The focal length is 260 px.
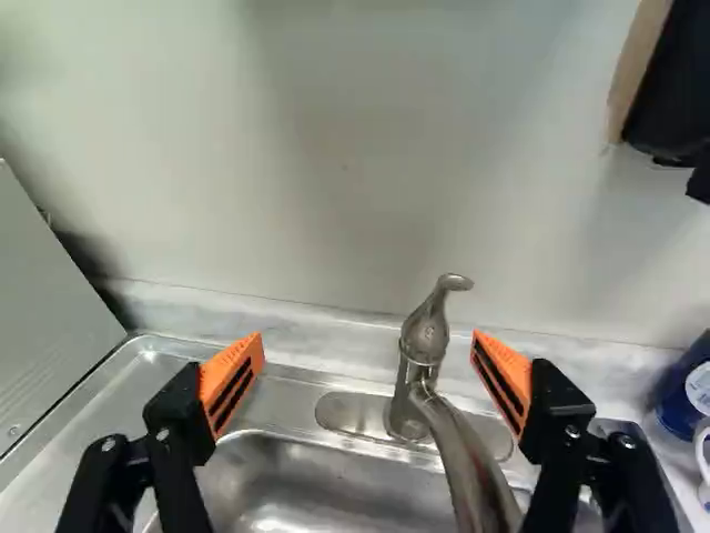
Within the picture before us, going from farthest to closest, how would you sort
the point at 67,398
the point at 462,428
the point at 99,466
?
1. the point at 67,398
2. the point at 462,428
3. the point at 99,466

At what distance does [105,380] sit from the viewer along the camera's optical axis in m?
0.401

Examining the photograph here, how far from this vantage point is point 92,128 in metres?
0.305

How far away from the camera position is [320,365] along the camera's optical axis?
432mm

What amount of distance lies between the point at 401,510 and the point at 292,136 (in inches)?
19.64

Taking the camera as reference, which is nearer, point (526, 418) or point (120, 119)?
point (526, 418)

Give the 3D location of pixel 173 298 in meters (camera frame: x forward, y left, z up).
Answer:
(0.440, 0.318, -0.033)

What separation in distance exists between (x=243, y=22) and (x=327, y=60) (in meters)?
0.078

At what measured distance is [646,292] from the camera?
295 millimetres

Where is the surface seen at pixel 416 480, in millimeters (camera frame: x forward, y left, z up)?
(330, -65, -254)

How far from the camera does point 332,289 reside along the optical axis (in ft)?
1.259

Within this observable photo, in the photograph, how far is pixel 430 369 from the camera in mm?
255

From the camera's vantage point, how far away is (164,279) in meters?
0.441

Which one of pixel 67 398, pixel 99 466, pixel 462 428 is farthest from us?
pixel 67 398

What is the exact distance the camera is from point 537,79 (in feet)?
0.684

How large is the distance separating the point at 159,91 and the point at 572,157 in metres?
0.410

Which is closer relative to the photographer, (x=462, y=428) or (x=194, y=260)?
(x=462, y=428)

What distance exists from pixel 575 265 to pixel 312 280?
0.325m

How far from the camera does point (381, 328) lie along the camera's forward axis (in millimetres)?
384

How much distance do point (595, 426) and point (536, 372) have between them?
35.1cm

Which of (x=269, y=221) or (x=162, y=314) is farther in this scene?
(x=162, y=314)

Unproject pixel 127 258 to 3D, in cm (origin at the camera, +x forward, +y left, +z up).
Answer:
(43.0, 38.9, 3.3)

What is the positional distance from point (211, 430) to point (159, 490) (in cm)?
3.7
